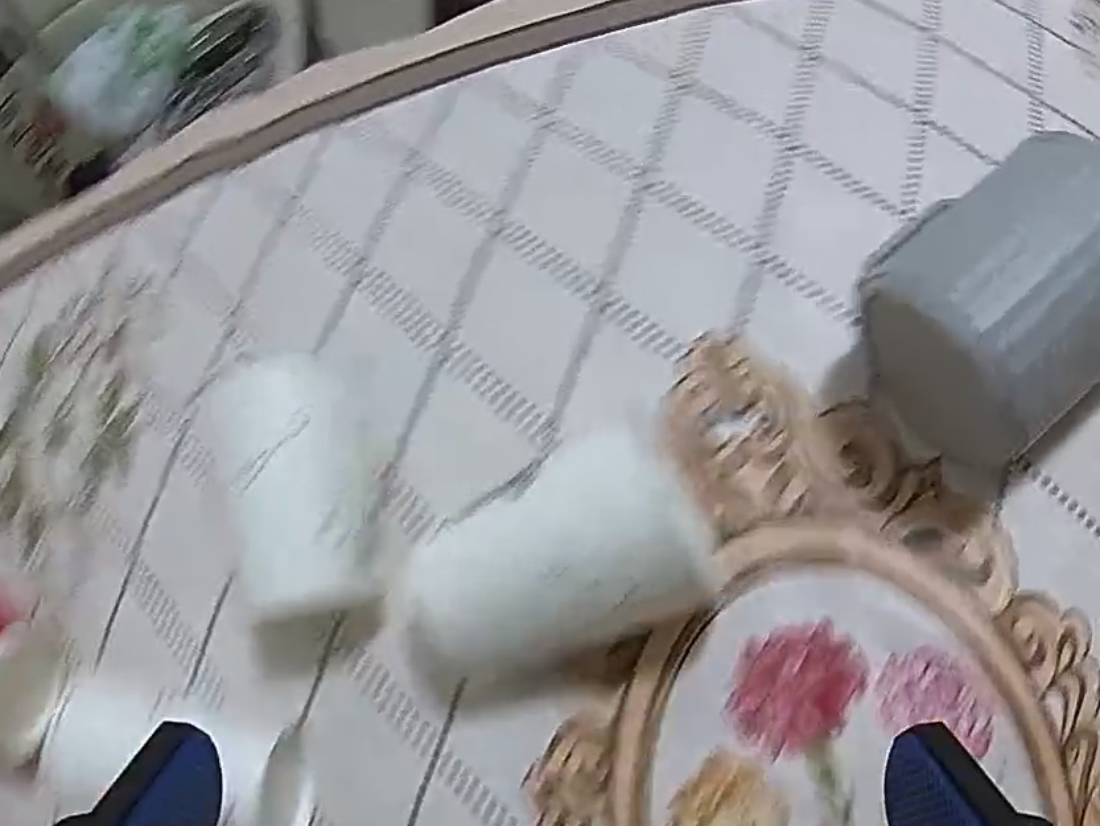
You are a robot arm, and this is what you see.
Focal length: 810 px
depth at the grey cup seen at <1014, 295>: 220 millimetres
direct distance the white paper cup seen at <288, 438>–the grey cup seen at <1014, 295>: 250 millimetres
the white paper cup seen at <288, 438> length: 93 millimetres
